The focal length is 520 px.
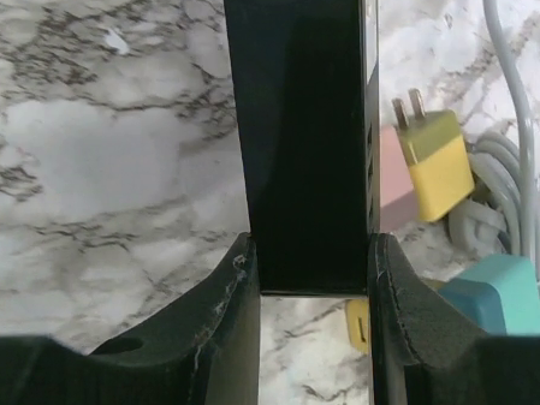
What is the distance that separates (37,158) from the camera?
0.600ft

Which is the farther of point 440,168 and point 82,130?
point 440,168

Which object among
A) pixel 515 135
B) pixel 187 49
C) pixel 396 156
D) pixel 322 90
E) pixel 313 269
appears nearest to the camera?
pixel 322 90

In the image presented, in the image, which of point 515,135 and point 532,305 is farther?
point 515,135

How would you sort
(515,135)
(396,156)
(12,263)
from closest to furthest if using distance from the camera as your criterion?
(12,263) → (396,156) → (515,135)

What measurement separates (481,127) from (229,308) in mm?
255

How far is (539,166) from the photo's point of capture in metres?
0.335

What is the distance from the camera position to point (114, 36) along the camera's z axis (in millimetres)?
193

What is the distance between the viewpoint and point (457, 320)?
82 mm

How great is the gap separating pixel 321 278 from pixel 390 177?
4.00 inches

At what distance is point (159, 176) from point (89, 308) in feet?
0.171

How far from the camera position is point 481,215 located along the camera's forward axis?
0.259 m

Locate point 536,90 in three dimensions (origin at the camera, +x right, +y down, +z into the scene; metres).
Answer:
(0.182, -0.076, 0.330)

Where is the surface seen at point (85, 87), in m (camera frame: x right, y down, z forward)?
(-0.063, -0.040, 0.189)

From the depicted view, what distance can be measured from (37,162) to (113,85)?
3.7 centimetres

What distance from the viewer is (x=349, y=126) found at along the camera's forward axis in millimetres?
118

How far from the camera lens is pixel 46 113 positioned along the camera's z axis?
0.601 ft

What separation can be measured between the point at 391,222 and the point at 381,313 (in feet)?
0.477

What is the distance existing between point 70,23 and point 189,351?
0.495ft

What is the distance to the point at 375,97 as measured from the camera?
5.10 inches

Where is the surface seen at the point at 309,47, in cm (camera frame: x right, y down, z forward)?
(0.9, -3.4, 11.2)

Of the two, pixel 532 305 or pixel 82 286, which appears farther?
pixel 532 305

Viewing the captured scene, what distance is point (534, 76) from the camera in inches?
12.92
